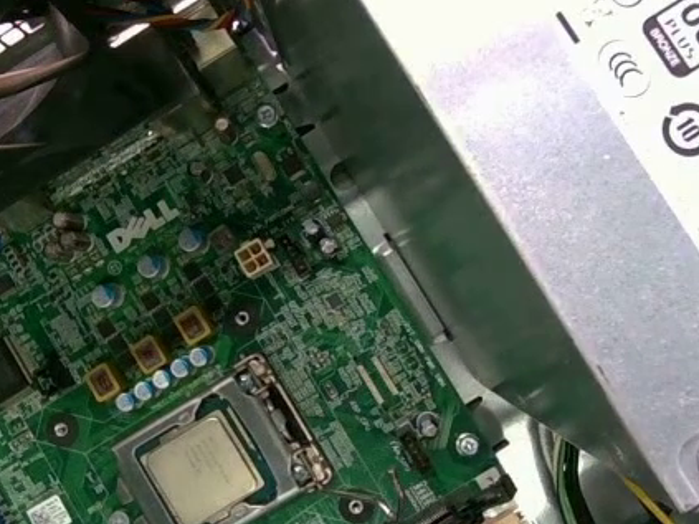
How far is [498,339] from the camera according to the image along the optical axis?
0.462 feet

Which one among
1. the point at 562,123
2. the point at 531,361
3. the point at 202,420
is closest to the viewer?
the point at 562,123

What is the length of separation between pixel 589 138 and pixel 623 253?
0.60 inches

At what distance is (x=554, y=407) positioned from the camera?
0.121m

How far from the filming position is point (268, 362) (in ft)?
0.729

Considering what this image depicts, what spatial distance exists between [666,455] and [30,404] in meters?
0.211

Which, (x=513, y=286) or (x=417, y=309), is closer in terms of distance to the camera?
(x=513, y=286)

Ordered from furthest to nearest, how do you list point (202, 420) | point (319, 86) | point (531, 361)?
point (202, 420), point (319, 86), point (531, 361)

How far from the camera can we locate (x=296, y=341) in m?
0.225

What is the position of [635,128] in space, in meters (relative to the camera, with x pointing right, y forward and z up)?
(0.036, 0.084, 0.017)

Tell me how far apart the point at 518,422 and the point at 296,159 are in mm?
121

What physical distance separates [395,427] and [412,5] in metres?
0.162

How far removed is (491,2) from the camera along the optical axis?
0.086m

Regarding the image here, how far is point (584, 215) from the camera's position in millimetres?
84

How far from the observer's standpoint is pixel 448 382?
0.731 ft

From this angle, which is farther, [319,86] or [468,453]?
[468,453]

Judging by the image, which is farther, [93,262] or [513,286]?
[93,262]

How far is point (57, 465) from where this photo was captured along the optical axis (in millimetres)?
223

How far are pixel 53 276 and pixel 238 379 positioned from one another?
76 millimetres

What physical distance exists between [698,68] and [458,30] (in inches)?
1.20

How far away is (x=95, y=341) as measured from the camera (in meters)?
0.226

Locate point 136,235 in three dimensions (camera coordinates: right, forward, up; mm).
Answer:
(-75, 229, 9)

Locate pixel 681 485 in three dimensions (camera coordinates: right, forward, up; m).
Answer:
(0.041, 0.081, -0.028)
